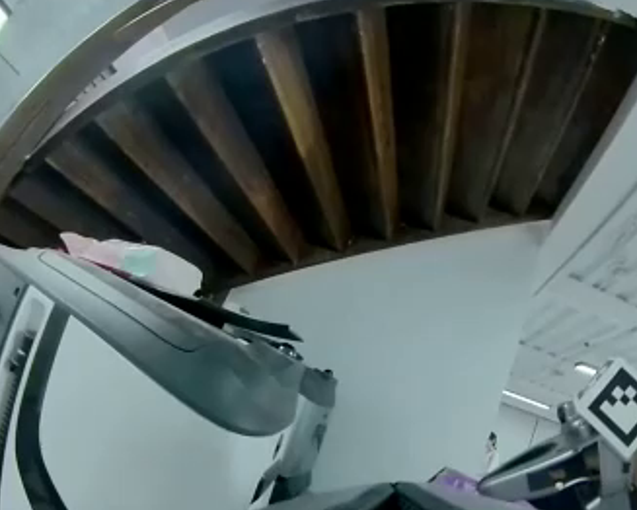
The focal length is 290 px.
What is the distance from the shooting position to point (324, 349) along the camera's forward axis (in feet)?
4.991

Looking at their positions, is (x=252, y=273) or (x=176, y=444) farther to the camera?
(x=252, y=273)

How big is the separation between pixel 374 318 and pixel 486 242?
80.4 centimetres

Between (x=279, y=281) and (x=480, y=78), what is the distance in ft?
4.641

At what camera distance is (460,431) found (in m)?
1.138

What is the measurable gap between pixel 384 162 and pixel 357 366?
98.7 cm

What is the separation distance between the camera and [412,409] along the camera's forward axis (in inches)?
49.18

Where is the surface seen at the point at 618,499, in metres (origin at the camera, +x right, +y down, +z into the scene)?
(0.244, 0.189, 0.103)

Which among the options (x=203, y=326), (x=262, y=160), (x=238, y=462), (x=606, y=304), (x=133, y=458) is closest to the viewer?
(x=133, y=458)

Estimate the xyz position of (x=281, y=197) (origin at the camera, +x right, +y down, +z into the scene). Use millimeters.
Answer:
(-176, -273, 1466)

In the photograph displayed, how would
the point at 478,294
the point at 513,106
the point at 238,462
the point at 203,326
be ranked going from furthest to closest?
the point at 478,294 > the point at 513,106 > the point at 203,326 > the point at 238,462

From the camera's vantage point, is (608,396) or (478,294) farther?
(478,294)

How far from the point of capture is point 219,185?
1.337 meters

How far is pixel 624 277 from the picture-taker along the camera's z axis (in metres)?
1.506

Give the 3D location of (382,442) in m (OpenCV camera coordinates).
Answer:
(0.285, 0.909, 1.208)

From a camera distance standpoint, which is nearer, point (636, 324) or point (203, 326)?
point (203, 326)

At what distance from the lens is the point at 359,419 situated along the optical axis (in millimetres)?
1294

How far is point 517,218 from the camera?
5.079 ft

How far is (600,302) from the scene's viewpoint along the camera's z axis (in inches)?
68.97

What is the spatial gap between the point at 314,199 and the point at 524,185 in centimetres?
110.1

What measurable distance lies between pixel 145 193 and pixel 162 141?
1.025 ft

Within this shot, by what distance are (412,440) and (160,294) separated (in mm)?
1286

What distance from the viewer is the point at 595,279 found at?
1.732 meters
